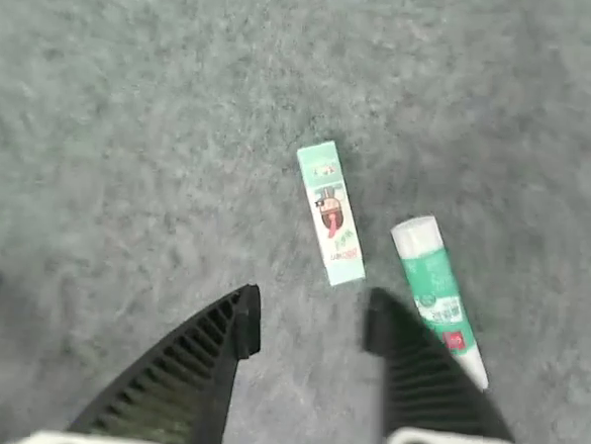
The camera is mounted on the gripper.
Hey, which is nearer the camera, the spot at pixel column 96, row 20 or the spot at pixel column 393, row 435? The spot at pixel column 393, row 435.
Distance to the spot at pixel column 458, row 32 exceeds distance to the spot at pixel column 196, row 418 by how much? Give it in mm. 130 mm.
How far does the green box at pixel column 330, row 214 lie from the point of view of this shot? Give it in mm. 194 mm.
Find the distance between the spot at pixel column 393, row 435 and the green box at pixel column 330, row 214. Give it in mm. 123 mm.
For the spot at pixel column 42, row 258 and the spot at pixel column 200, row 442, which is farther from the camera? The spot at pixel column 42, row 258.
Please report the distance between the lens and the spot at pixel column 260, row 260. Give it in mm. 208 mm.
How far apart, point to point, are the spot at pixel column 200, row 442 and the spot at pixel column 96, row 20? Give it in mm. 187 mm.
